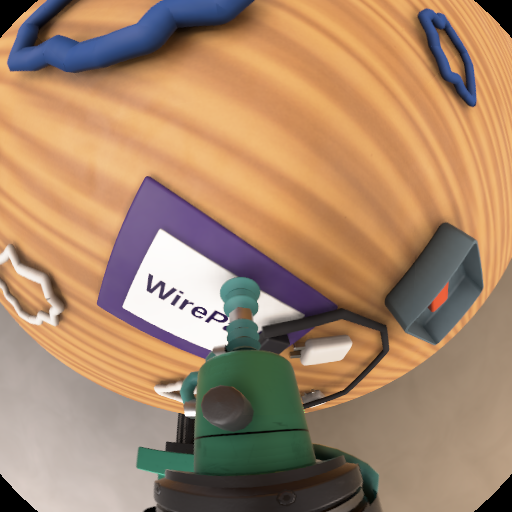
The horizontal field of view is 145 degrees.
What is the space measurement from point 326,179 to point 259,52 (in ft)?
0.293

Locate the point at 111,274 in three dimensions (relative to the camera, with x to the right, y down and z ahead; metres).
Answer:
(-0.110, 0.014, 0.127)

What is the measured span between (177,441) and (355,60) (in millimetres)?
1157

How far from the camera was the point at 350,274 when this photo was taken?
0.508ft

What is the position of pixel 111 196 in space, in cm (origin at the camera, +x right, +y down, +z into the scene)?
(-9.4, -3.9, 10.4)

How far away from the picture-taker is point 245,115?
0.093m

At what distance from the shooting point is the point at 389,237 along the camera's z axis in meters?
0.141

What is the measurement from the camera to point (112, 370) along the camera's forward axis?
20.7cm

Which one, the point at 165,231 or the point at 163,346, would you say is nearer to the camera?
the point at 165,231

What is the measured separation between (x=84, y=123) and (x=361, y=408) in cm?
207.7

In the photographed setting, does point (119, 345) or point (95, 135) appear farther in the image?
point (119, 345)

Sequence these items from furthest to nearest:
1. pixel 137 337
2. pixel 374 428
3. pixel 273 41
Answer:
1. pixel 374 428
2. pixel 137 337
3. pixel 273 41

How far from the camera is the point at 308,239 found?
0.442ft

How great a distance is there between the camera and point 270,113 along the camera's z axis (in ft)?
0.305

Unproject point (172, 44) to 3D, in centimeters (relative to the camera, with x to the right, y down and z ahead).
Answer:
(-4.8, -12.1, 6.3)

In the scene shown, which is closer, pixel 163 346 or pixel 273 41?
pixel 273 41

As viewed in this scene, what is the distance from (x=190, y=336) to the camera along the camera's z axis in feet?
0.531

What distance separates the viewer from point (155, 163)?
100 mm

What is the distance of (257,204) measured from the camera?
4.70 inches

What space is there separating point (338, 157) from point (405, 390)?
1.775 m

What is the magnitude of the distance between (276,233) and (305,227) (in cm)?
2.0

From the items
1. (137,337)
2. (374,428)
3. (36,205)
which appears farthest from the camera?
(374,428)

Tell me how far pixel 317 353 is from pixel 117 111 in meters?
0.252
